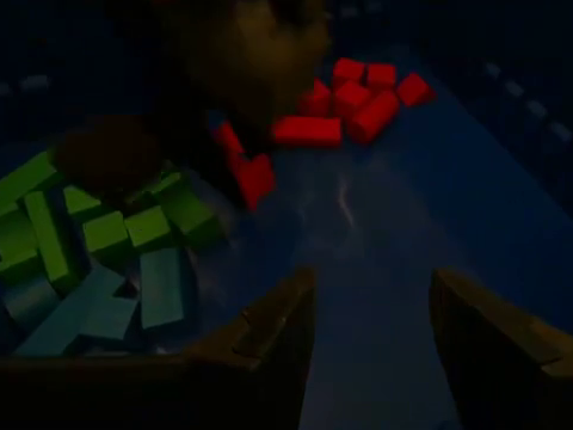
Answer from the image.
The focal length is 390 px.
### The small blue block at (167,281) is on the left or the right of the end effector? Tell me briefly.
That's left.

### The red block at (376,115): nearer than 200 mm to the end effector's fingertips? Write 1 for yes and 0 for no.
0

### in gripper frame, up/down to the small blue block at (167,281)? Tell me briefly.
A correction of 88 mm down.

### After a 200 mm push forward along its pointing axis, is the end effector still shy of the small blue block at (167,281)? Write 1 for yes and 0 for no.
0

